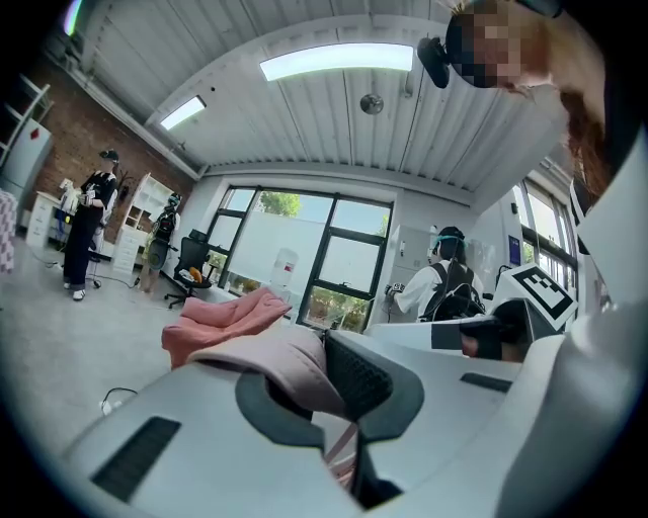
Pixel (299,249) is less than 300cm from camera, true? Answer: Yep
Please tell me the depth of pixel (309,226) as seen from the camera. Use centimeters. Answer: 265.7
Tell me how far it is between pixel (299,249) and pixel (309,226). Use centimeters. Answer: 44.8
